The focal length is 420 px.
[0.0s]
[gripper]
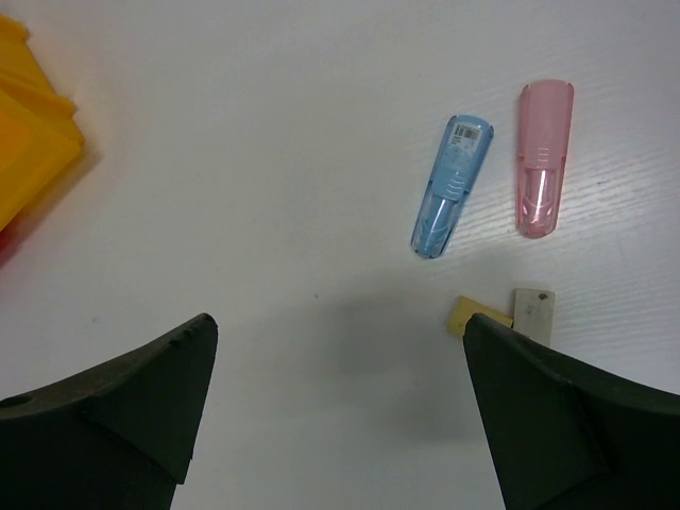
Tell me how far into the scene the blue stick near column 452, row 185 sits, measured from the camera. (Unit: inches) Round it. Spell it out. Nine inches.
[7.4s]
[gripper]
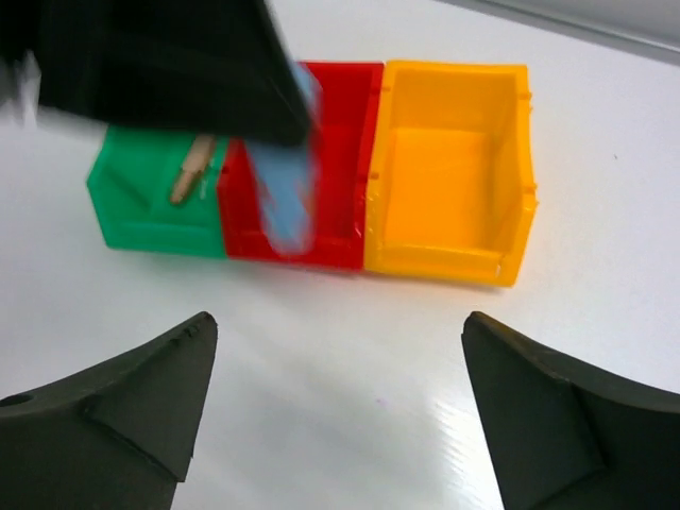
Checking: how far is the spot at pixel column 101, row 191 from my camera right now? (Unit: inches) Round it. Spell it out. Fourteen inches.
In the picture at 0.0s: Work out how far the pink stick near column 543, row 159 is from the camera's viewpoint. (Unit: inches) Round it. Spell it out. Nine inches.
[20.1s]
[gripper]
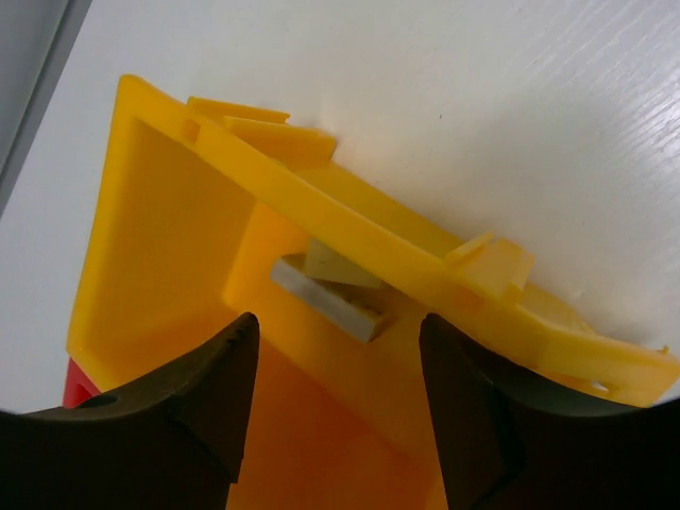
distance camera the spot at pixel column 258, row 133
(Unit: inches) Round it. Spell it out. Five inches.
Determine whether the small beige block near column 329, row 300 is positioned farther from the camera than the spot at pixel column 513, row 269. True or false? True.
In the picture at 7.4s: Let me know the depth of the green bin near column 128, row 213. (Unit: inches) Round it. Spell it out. Fifteen inches.
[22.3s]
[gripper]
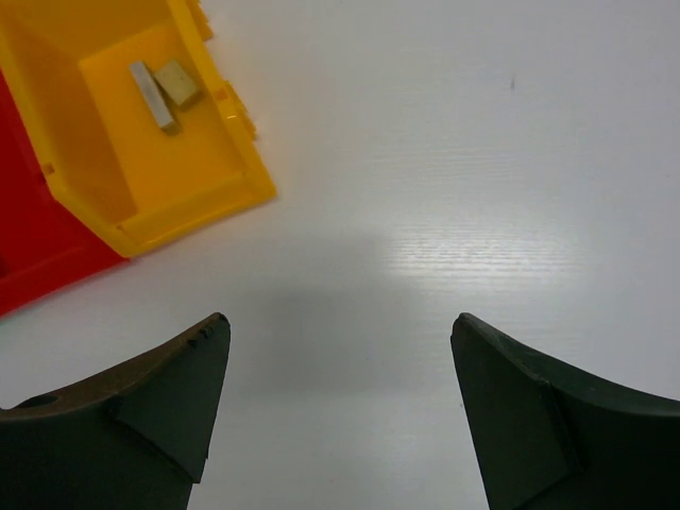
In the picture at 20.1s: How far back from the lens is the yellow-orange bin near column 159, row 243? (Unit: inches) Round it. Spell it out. Seven inches.
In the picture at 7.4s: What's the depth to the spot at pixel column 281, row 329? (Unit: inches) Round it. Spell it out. Fourteen inches.
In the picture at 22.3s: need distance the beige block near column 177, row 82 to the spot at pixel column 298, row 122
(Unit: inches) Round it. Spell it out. Four inches.
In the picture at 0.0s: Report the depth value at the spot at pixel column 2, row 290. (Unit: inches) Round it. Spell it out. Fifteen inches.
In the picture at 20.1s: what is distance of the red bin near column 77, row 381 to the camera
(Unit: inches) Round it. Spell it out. Seven inches.
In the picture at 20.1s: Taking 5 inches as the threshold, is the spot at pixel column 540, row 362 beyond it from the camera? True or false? False.
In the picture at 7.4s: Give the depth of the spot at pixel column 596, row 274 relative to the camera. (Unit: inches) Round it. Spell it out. Fourteen inches.
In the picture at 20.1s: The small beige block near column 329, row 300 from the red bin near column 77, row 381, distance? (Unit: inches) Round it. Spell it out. Four inches.
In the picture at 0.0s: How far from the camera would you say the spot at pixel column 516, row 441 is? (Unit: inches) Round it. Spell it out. Four inches.
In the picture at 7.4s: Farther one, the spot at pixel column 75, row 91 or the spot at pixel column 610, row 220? The spot at pixel column 610, row 220.
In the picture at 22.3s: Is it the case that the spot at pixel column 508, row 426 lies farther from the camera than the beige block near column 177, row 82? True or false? False.
